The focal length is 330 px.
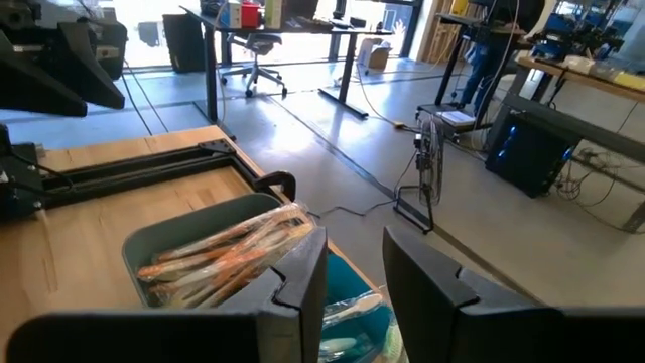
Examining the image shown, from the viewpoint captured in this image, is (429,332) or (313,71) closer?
(429,332)

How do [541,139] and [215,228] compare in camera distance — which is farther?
[541,139]

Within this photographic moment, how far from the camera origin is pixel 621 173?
2.423 metres

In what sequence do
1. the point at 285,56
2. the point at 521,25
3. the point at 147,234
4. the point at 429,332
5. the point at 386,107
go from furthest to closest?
the point at 285,56 → the point at 386,107 → the point at 521,25 → the point at 147,234 → the point at 429,332

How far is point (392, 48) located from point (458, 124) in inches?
86.51

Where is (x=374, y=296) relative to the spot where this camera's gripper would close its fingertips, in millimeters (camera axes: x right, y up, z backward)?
(40, -110, -251)

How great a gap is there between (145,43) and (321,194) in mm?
2480

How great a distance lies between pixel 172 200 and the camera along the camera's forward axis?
21.92 inches

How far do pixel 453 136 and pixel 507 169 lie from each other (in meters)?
0.595

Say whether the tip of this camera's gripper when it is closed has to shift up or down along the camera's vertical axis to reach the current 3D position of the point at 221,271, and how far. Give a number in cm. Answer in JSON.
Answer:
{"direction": "down", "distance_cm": 9.2}

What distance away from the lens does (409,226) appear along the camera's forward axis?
192.7 cm

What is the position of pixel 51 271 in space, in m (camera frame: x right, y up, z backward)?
(-0.353, -0.116, -0.410)

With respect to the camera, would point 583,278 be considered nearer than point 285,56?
Yes

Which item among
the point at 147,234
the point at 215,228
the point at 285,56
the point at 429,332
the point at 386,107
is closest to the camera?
the point at 429,332

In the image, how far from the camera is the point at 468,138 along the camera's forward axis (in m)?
3.076

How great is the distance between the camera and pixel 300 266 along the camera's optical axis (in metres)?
0.074

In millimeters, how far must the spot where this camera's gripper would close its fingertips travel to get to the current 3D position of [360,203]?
1952

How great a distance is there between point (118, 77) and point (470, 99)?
3461mm

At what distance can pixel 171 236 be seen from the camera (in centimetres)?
41.2

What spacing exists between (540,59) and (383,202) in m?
1.679

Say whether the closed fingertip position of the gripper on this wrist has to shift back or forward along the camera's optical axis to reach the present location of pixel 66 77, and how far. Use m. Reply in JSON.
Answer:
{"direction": "forward", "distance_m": 0.140}

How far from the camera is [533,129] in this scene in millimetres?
2370

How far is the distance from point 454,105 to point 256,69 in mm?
2133

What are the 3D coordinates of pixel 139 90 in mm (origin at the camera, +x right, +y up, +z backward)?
(-1693, 811, -2887)

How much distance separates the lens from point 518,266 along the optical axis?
71.06 inches

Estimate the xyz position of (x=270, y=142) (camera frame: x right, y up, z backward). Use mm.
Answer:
(-451, 296, -2524)

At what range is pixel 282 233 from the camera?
1.386 feet
